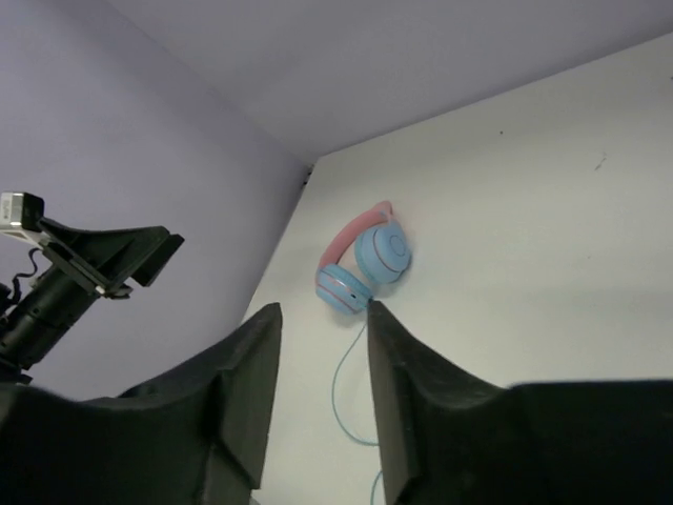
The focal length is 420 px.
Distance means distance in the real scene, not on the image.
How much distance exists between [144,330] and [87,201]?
0.880ft

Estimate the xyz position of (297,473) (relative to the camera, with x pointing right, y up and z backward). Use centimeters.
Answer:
(-5.6, -29.5, -55.8)

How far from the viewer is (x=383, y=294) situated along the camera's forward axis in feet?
2.031

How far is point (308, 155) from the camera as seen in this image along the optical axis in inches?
41.77

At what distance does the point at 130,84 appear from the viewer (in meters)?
0.815

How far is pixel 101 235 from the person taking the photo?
0.438 m

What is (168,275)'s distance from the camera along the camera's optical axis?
85.2 centimetres

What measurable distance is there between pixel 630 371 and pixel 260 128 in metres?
0.877

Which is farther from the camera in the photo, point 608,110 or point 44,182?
point 44,182

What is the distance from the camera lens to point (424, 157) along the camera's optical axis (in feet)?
2.368

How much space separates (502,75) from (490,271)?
1.168 ft

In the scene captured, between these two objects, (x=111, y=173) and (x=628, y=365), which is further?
(x=111, y=173)

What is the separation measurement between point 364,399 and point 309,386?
0.381 feet

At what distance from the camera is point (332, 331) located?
0.655 meters

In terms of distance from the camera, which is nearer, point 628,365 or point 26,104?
point 628,365

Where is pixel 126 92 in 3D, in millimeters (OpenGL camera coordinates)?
(-417, 322, -810)

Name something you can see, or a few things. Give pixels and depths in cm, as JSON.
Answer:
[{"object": "headphones", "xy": [368, 263], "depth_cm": 58.6}]

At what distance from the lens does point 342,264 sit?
73.0 centimetres
